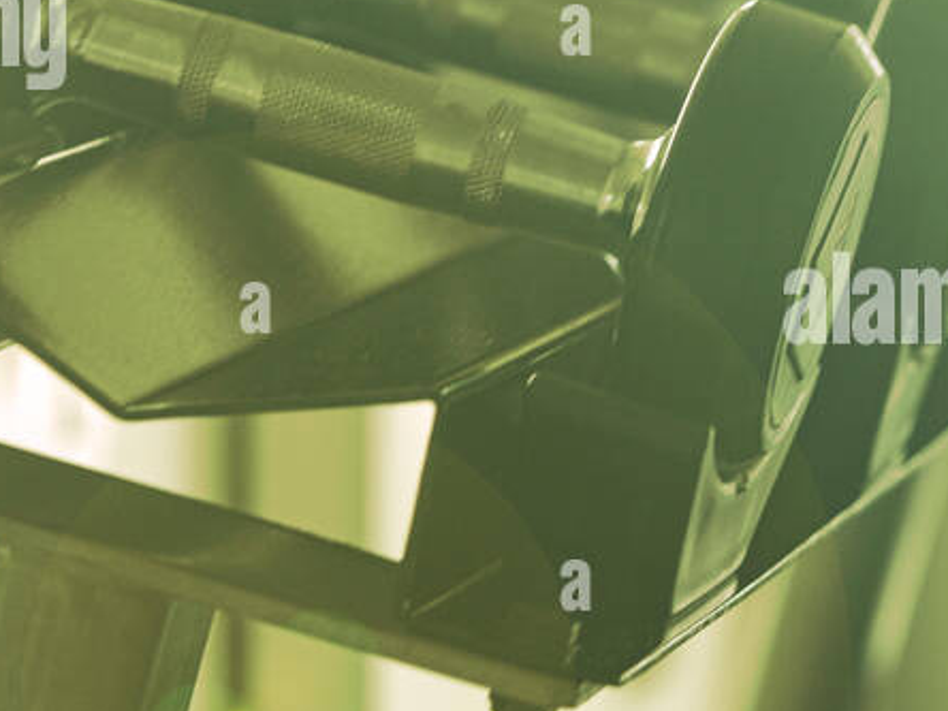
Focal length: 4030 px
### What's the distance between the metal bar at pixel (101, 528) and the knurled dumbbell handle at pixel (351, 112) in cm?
That's roughly 12.1 centimeters.

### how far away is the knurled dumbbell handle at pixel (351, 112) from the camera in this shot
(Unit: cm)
Close to 101.5 centimeters.

